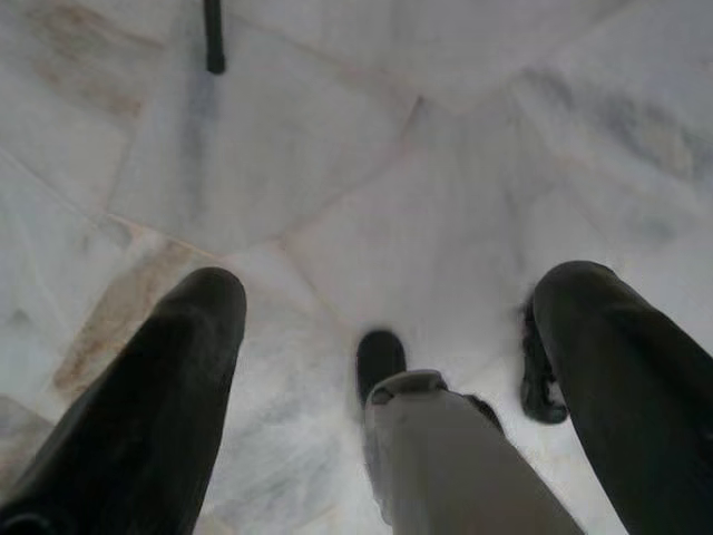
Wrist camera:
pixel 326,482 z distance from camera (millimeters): 621
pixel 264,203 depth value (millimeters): 604
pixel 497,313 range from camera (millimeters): 621
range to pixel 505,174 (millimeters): 613
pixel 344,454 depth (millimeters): 620
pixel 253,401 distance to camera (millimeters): 613
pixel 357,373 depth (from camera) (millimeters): 615
